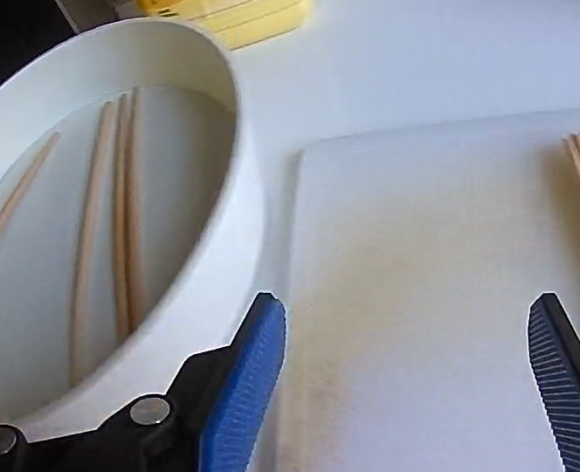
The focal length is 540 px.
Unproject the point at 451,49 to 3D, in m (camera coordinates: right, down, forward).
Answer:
(0.110, -0.130, 0.347)

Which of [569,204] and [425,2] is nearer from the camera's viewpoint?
[569,204]

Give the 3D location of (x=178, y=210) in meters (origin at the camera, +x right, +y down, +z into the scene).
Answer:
(-0.067, -0.014, 0.318)

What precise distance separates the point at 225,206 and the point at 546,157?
0.566 feet

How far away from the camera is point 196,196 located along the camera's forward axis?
318 millimetres

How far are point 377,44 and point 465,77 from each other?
7.8cm

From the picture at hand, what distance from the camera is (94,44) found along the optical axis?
1.208 feet

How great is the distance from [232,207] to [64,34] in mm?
294

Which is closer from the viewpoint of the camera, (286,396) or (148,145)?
(286,396)

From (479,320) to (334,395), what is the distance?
0.248 feet

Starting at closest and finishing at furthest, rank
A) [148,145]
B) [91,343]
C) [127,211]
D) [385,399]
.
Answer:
[385,399] → [91,343] → [127,211] → [148,145]

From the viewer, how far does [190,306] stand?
230 millimetres

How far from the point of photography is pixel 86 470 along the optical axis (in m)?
0.075

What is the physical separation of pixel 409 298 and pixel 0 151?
13.46 inches

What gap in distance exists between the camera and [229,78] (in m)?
0.292

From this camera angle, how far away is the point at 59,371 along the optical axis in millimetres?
286

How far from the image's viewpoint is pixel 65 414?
21.2 centimetres

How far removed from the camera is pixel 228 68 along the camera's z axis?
0.288m

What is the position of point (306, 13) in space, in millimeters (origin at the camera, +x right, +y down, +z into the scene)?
(8, -175, 402)

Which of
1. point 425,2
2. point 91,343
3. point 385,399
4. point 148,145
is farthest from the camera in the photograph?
point 425,2

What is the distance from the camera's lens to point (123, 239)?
31.7 cm

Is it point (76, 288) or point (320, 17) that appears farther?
point (320, 17)

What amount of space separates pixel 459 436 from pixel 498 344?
1.80 inches
